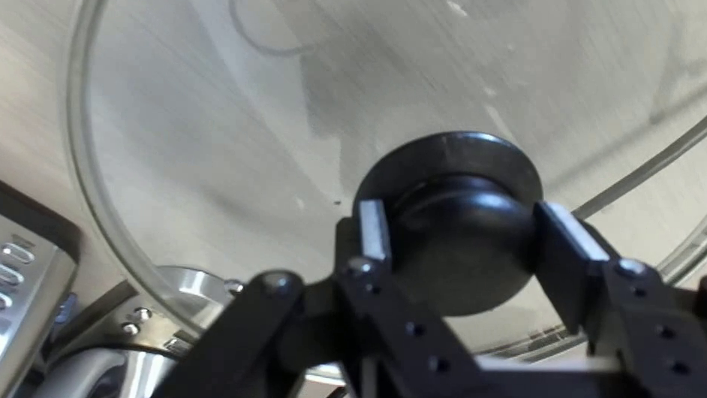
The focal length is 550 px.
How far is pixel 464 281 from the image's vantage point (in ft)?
0.549

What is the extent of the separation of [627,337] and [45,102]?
0.333 metres

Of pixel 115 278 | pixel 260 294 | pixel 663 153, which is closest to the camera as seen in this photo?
pixel 260 294

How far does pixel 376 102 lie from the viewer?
0.324 metres

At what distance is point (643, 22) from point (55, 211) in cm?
38.7

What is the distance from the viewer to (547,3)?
0.917ft

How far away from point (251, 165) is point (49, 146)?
125mm

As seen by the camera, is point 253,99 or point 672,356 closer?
point 672,356

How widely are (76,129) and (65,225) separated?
9.22 inches

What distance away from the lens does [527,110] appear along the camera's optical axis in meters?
0.326

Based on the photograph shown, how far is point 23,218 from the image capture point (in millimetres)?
354

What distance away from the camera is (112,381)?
0.433 m

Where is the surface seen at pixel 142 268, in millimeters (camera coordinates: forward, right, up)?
(222, -84, -28)

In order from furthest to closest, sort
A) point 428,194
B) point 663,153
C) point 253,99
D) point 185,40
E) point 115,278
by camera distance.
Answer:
point 115,278 → point 663,153 → point 253,99 → point 185,40 → point 428,194

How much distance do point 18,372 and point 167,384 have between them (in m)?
0.290

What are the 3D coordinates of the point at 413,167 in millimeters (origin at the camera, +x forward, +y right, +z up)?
(169, 19, 10)

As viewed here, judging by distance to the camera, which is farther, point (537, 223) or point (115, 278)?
point (115, 278)

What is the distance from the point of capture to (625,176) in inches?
14.33

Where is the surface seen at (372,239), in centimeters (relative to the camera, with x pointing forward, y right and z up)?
(14.2, 0.5, -1.0)

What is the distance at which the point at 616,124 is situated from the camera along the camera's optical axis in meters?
0.335

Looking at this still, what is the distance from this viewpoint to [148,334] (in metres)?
0.441

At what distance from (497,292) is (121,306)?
335mm

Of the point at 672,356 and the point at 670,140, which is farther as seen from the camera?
the point at 670,140
